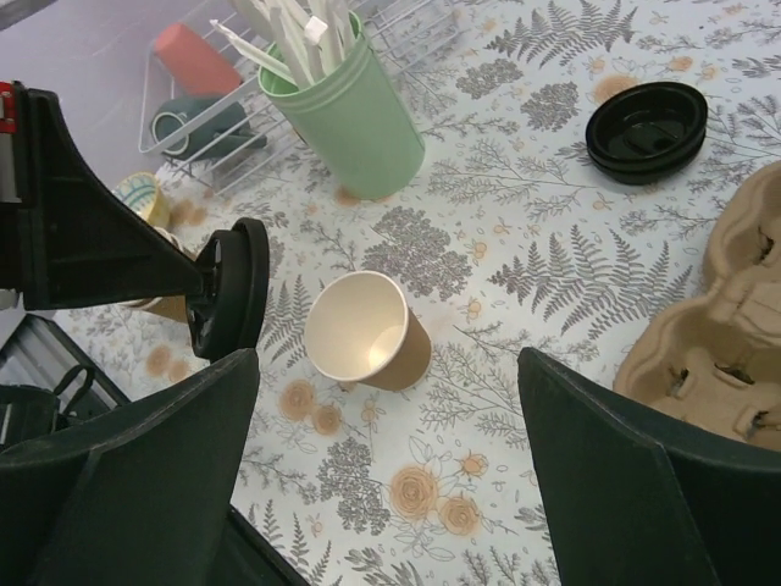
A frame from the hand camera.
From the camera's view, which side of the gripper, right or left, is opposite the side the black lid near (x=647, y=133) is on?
left
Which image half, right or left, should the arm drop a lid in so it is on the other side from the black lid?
left
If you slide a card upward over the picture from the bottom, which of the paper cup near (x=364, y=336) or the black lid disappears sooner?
the paper cup
